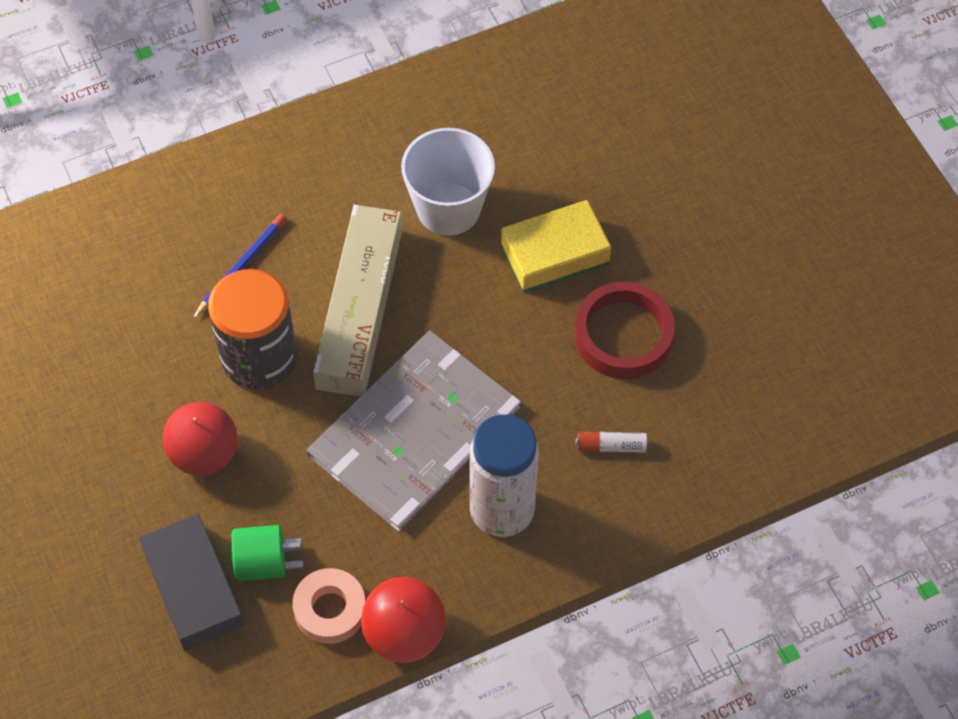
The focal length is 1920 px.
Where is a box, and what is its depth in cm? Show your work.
Location: (192, 581)
Endpoints: (169, 525), (214, 637)
Span in pixels = √((214 - 169)² + (637 - 525)²) = 121 px
Actual span ≈ 11.2 cm
Distance from the camera = focal length · actual span / span in pixels = 1920 · 11.2 / 121 = 177.7 cm
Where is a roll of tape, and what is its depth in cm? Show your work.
Location: (319, 588)
Endpoints: (322, 642), (334, 569)
Span in pixels = √((334 - 322)² + (642 - 569)²) = 74 px
Actual span ≈ 6.8 cm
Distance from the camera = focal length · actual span / span in pixels = 1920 · 6.8 / 74 = 176.4 cm
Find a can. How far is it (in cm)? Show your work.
Location: (254, 329)
Endpoints: (215, 337), (292, 321)
Span in pixels = √((292 - 215)² + (337 - 321)²) = 79 px
Actual span ≈ 7.2 cm
Distance from the camera = focal length · actual span / span in pixels = 1920 · 7.2 / 79 = 175.0 cm
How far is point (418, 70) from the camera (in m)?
2.029
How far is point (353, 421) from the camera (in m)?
1.817
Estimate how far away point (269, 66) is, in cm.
310.4
